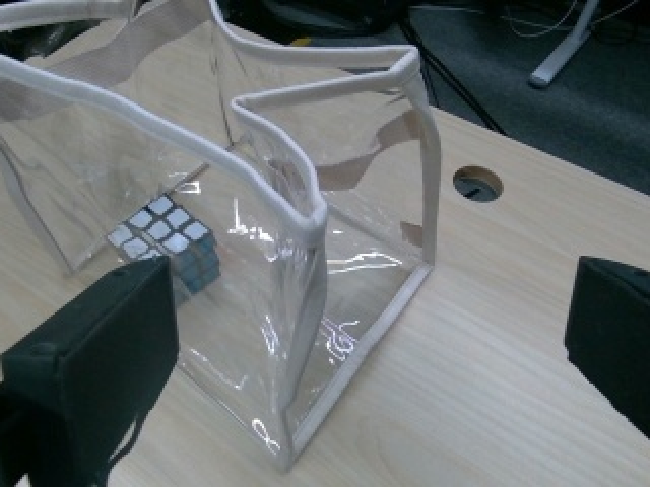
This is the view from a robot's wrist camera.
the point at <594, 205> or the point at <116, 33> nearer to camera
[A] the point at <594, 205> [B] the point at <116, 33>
B
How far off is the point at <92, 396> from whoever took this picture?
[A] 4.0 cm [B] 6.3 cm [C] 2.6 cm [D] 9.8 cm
B
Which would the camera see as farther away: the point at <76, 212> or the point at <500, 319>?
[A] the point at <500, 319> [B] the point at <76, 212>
B
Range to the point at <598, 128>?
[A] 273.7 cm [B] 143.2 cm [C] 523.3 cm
B
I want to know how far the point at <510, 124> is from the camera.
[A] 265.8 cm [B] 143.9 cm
B
